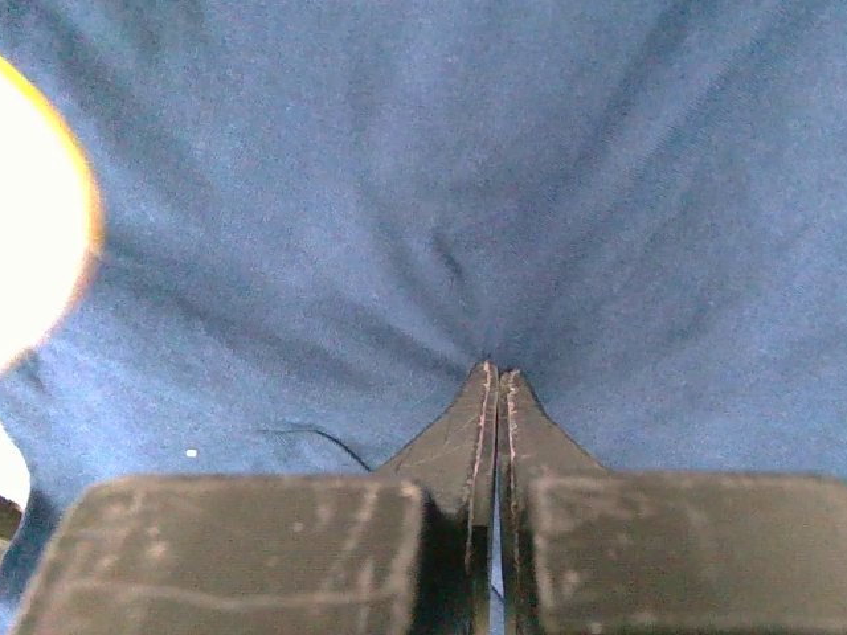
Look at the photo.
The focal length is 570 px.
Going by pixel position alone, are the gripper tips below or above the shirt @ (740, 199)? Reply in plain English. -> The gripper tips appear below the shirt @ (740, 199) in the photo.
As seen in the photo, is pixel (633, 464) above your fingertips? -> No.
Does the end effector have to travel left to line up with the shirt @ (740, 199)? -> No.
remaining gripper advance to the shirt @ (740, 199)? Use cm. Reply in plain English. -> In the gripper's forward direction, the gap from the tips to the shirt @ (740, 199) measures 2.0 cm.
